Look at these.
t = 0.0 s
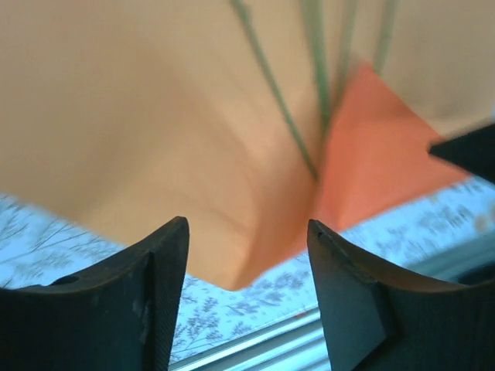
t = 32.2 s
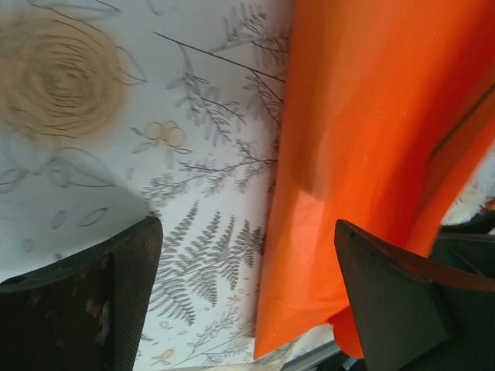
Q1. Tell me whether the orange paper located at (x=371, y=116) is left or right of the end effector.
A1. right

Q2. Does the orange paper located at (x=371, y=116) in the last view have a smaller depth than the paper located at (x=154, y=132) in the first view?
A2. yes

